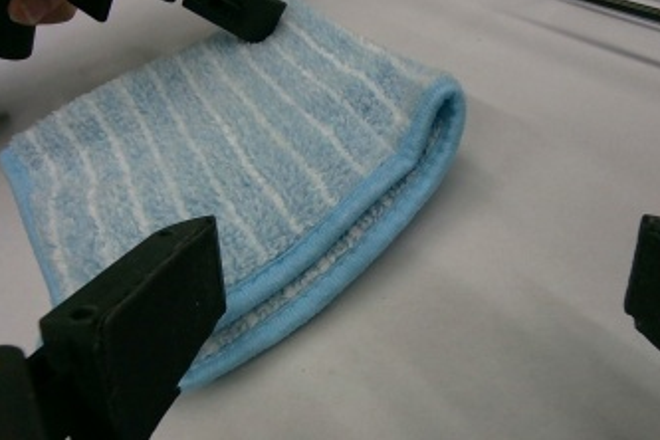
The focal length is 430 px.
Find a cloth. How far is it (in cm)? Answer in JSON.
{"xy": [264, 191], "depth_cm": 14.7}
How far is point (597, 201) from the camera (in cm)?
14.4
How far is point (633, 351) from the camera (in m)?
0.117
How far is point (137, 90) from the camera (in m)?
0.192
